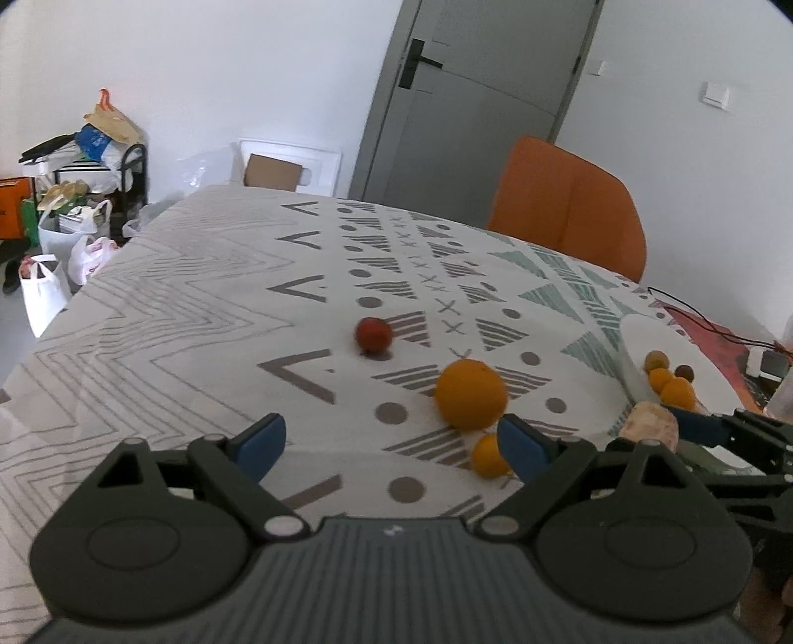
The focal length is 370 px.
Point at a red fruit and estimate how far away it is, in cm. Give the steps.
Location: (373, 335)
Opposite edges: (353, 331), (391, 343)
Size in the image = √((391 − 353)² + (343 − 331)²) = 40 px
Physical size ≈ 2.4 cm
Distance = focal length × physical size / size in the image = 370 × 2.4 / 40 = 22.2 cm
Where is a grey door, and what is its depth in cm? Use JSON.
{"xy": [471, 109], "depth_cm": 136.9}
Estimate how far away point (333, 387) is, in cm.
19.8
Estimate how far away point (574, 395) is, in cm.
25.4
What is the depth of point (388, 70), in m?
1.228
